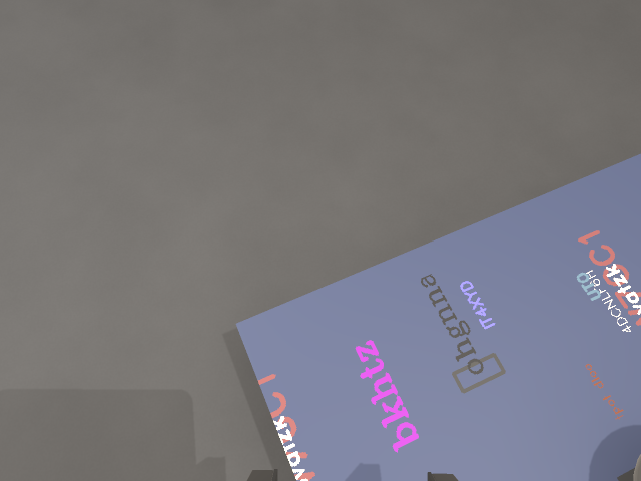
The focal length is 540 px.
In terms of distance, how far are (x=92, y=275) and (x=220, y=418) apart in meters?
0.082

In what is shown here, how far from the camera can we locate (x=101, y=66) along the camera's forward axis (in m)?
0.274

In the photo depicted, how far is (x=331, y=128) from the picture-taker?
0.849 ft

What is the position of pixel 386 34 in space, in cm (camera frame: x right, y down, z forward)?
(3.5, -10.8, 28.3)

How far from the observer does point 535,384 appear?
0.183 m

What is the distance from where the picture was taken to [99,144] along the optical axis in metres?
0.255

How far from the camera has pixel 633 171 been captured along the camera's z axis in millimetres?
217

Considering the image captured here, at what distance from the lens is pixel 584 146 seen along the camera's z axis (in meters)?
0.255

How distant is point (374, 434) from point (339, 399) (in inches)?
0.62

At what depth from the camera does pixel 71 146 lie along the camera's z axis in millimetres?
254

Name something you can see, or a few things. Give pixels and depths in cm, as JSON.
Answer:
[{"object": "book", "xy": [532, 332], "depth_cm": 19.0}]

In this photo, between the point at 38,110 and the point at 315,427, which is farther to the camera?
the point at 38,110

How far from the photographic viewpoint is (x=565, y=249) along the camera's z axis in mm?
203

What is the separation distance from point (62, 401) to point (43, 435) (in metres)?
0.013

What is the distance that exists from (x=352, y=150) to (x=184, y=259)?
9.1 cm

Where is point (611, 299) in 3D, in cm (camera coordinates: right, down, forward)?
(10.6, 2.1, 19.5)

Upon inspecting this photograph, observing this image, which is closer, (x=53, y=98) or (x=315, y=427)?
(x=315, y=427)
